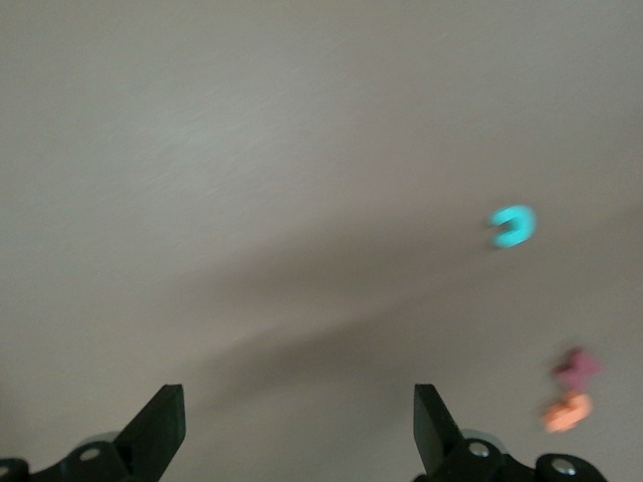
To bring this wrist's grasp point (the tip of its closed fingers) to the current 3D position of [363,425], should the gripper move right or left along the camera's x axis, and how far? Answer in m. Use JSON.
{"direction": "right", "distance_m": 0.036}

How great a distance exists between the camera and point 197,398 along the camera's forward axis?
0.244 metres

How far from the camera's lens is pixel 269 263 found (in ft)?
0.786

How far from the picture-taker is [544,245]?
0.259m

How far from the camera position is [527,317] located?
26.4cm

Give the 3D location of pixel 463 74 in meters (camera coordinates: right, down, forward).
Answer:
(0.086, -0.105, 0.238)

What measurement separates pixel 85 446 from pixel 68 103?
192 millimetres

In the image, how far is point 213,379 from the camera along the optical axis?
9.60 inches

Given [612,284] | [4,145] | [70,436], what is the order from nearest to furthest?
[4,145] < [70,436] < [612,284]

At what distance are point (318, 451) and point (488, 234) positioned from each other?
18.2 cm

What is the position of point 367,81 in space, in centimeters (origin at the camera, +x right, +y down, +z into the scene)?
(2.6, -9.8, 23.3)

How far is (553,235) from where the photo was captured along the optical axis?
0.259 meters

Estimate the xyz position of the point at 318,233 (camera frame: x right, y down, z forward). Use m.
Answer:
(-0.003, -0.007, 0.241)

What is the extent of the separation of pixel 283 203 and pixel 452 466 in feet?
0.561

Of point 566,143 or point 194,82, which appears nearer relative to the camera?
point 194,82

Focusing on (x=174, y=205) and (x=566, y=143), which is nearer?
(x=174, y=205)

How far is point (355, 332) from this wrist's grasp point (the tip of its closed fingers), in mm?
92

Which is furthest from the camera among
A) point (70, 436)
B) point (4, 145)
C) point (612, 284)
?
point (612, 284)

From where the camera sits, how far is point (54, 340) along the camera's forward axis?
23.1cm

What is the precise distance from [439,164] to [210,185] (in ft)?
0.463

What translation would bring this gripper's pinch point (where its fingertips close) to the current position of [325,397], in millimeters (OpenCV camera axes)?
(11, 37, 90)

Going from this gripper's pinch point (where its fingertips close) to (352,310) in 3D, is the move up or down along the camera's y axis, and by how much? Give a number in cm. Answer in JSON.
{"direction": "up", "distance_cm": 2.0}

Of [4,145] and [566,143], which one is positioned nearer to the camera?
[4,145]

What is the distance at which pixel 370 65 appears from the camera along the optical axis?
0.232 meters

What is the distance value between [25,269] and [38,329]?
0.037m

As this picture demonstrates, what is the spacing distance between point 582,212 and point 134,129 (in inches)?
11.34

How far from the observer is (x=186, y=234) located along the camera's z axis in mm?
232
